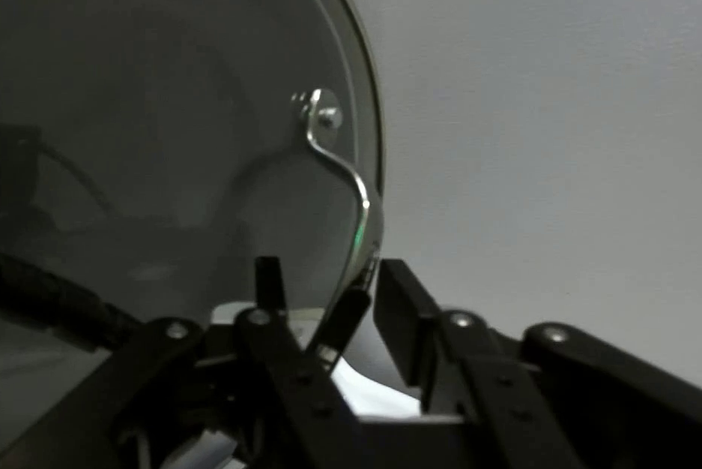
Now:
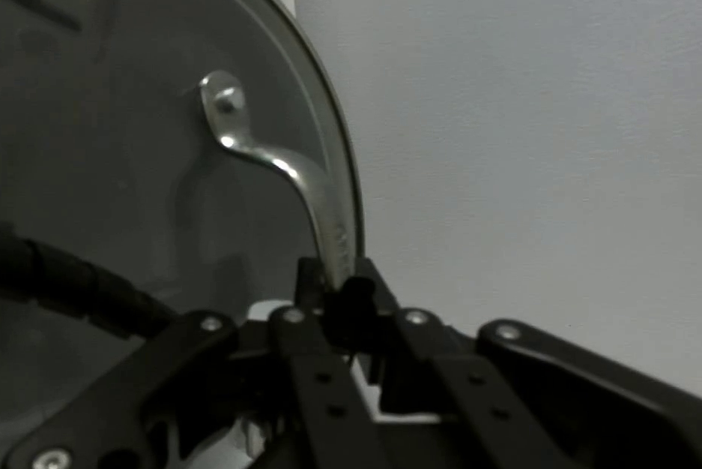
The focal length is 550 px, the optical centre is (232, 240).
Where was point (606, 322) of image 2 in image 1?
[602, 292]
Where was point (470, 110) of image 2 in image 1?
[511, 62]
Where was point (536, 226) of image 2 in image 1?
[554, 192]
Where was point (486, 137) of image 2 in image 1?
[522, 93]
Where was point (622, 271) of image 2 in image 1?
[631, 247]
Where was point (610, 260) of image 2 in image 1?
[621, 235]
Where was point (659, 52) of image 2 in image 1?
out of view
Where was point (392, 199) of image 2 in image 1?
[413, 143]
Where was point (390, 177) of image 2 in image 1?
[415, 120]
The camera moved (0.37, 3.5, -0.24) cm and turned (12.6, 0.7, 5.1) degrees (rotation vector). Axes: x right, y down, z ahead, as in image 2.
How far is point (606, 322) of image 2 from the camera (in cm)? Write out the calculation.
Match in image 1: (602, 292)
Lens distortion: small
With the camera's turn undone = (602, 292) rotated by (-12.6, -0.7, -5.1) degrees = (615, 383)
Parallax in y = 383 - 322 = 61 px
Pixels from centre = 383 - 240 = 143 px
Depth = (focal length · move down - pixels from centre · move ahead) / parallax = (550 · 3.5 - 143 · (-0.24)) / 61 = (1925 - (-34.32)) / 61 = 1959.32 / 61 = 32.1 cm
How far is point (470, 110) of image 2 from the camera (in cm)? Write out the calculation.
Match in image 1: (511, 62)
Lens distortion: small
With the camera's turn undone = (511, 62) rotated by (-12.6, -0.7, -5.1) degrees = (479, 167)
Parallax in y = 167 - 110 = 57 px
Pixels from centre = 167 - 240 = -73 px
Depth = (focal length · move down - pixels from centre · move ahead) / parallax = (550 · 3.5 - (-73) · (-0.24)) / 57 = (1925 - 17.52) / 57 = 1907.48 / 57 = 33.5 cm
